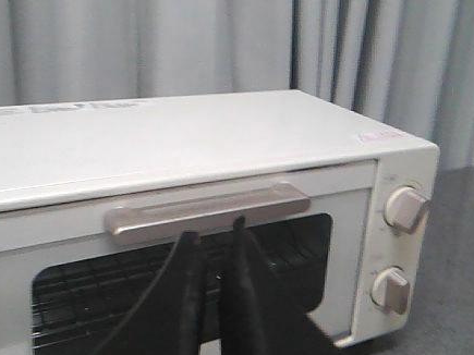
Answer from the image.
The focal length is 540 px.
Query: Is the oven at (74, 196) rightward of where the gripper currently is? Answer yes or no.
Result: no
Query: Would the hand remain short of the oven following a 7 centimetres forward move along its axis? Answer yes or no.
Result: yes
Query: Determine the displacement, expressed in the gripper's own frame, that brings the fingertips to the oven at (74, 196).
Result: 7.8 centimetres left, 7.8 centimetres down, 17.5 centimetres forward
